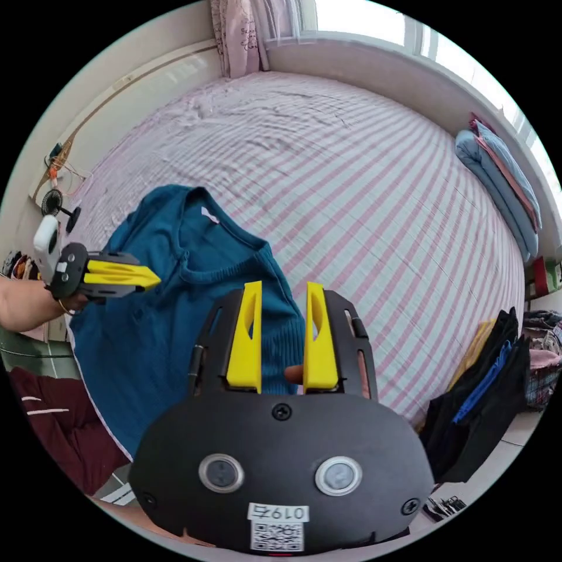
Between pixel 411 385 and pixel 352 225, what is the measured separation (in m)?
0.320

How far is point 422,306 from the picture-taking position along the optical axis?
0.235 meters

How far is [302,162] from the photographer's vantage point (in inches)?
12.83

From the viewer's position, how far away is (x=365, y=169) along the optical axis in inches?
12.09

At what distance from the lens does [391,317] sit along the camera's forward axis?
0.781 feet

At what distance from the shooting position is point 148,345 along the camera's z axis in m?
0.254

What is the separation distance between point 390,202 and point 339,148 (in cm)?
20.3

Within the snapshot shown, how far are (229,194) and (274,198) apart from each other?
0.104 meters

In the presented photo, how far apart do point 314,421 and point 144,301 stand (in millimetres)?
378

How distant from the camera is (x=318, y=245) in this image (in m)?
0.275

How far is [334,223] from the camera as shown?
0.282 m

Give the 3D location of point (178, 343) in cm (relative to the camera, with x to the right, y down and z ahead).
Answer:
(-18.2, 10.8, 25.0)

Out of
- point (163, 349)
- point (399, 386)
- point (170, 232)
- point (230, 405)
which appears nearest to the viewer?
point (230, 405)

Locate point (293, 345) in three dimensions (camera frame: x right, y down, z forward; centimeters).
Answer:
(2.0, 8.6, 22.1)

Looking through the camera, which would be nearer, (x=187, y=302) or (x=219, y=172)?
(x=187, y=302)

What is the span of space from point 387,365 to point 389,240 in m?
0.227

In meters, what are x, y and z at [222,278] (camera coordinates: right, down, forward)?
(-0.095, -0.009, 0.264)

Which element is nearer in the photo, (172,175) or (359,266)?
(359,266)

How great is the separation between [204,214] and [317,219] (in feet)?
0.781

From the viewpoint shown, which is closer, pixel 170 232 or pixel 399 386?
pixel 399 386

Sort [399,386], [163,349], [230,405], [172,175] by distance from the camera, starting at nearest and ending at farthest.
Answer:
1. [230,405]
2. [399,386]
3. [163,349]
4. [172,175]

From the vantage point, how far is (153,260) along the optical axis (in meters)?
0.299

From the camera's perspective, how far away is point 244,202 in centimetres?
31.2
